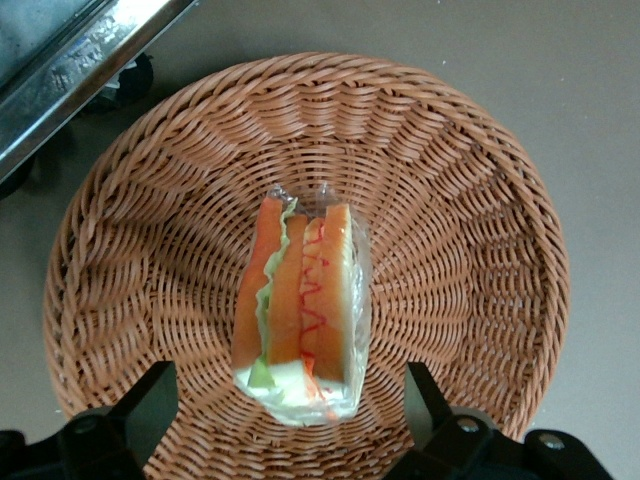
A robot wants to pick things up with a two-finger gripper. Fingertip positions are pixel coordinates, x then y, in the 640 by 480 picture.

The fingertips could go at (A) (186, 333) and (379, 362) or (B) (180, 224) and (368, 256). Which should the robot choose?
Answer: A

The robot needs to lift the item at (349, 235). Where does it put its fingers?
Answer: [[203, 325], [371, 345]]

